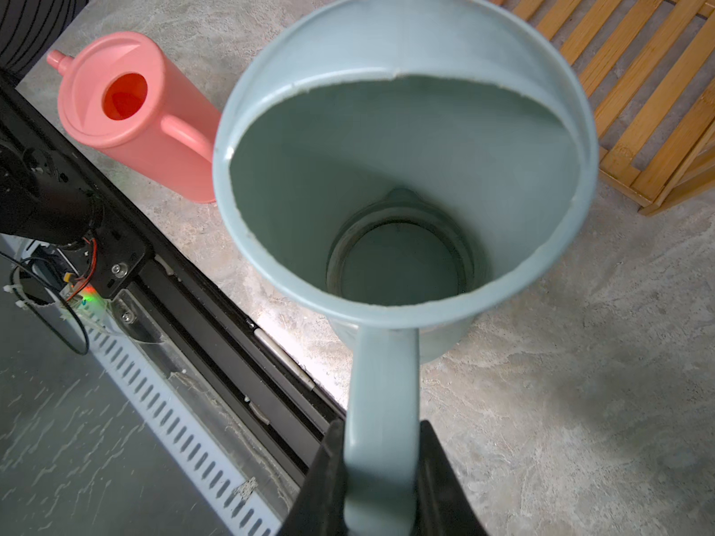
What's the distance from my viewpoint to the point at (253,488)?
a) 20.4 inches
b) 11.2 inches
b
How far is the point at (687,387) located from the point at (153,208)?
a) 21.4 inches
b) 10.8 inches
a
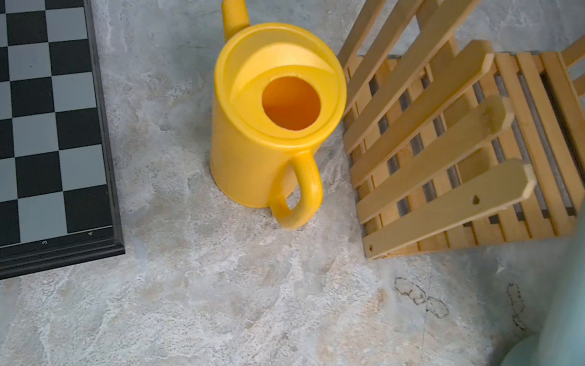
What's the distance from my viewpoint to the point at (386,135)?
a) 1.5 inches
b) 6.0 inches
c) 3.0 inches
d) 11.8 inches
d
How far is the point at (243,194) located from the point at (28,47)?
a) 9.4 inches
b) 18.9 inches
a
